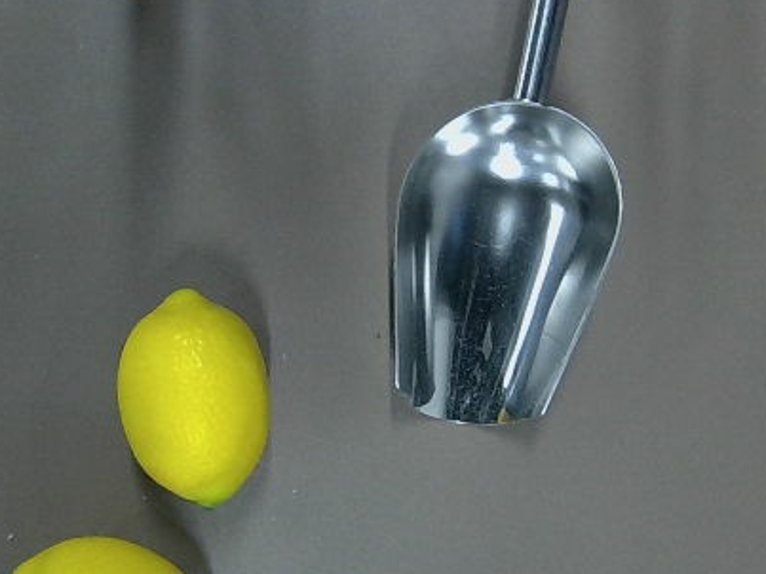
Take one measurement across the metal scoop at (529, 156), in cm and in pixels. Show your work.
Real size ≈ 8.0 cm
Opposite edges: (445, 126), (619, 188)
Apparent size = √((619 - 445)² + (188 - 126)²) = 185 px
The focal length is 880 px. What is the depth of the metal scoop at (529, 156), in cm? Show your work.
Distance = focal length · real size / apparent size = 880 · 8.0 / 185 = 38.1 cm
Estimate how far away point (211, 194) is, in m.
0.42
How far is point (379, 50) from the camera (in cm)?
41.9
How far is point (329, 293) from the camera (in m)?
0.42
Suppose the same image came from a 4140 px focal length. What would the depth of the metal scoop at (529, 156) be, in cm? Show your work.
Distance = focal length · real size / apparent size = 4140 · 8.0 / 185 = 179.0 cm
